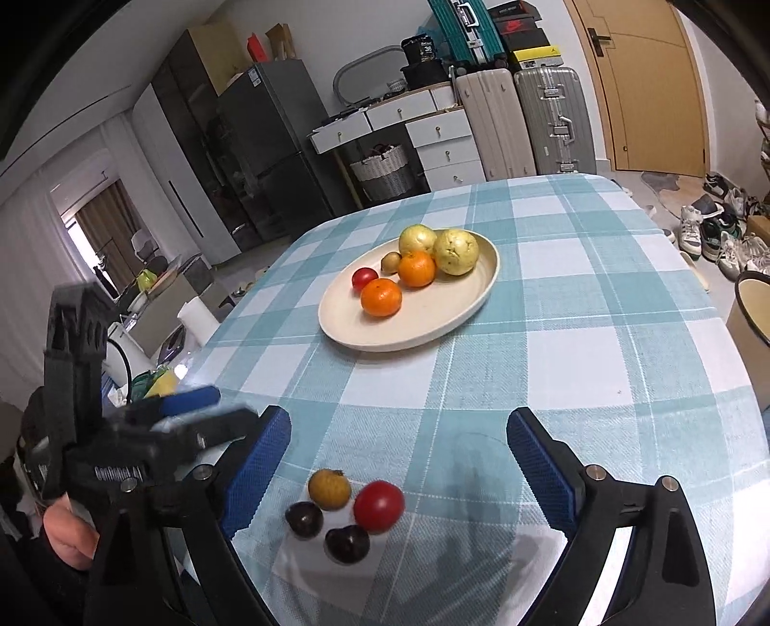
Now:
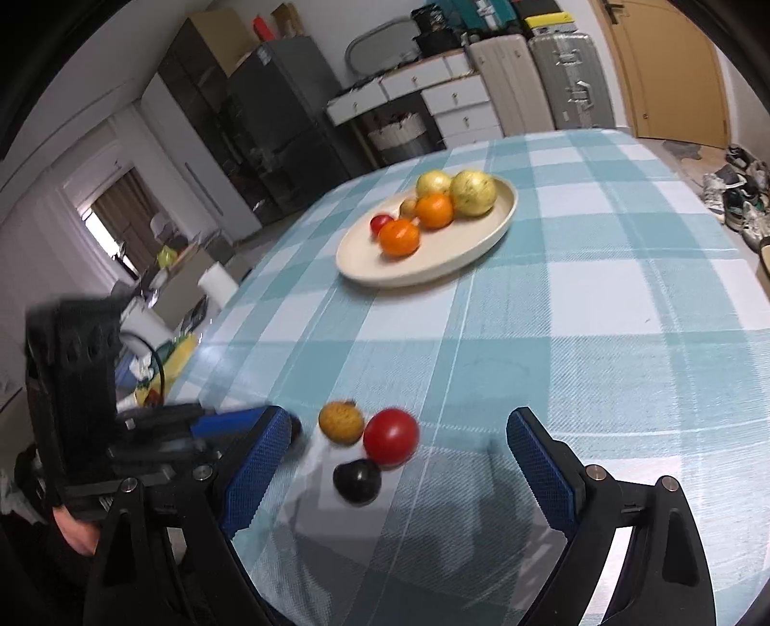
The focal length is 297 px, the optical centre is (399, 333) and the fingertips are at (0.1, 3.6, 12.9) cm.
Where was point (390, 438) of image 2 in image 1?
[378, 509]
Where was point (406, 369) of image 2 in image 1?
[389, 438]
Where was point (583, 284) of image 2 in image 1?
[561, 355]
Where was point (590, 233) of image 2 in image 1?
[570, 298]
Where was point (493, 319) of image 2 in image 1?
[472, 389]
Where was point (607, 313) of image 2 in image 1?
[581, 386]
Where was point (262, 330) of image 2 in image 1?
[244, 379]
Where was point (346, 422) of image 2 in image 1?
[335, 492]
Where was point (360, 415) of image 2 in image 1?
[347, 485]
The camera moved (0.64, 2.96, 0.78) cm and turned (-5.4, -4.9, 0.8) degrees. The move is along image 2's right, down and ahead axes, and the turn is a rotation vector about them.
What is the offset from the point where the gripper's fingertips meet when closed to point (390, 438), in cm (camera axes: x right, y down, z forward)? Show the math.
Same point in image 1: (378, 509)
Lens distortion: too large to triangulate
Depth by eye: about 13.7 cm
Right of the camera: about -0.4 cm
Down from the camera: about 5.1 cm
Offset = (right, down, depth) - fingertips = (-0.4, 5.1, 13.7) - (0.1, 3.6, 12.9) = (-0.5, 1.5, 0.8) cm
Is that point where the fingertips would close? maybe
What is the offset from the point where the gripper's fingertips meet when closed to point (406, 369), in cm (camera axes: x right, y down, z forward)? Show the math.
Same point in image 1: (389, 438)
Lens distortion: too large to triangulate
Depth by eye: about 19.1 cm
Right of the camera = (x - centre x) * depth / focal length = (406 - 399) * 19.1 / 297 = 0.5 cm
Down from the camera = (y - centre y) * depth / focal length = (369 - 333) * 19.1 / 297 = 2.3 cm
Offset = (right, down, depth) - fingertips = (0.5, 2.3, 19.1) - (0.1, 3.6, 12.9) = (0.4, -1.3, 6.2) cm
Is that point where the fingertips would close? no
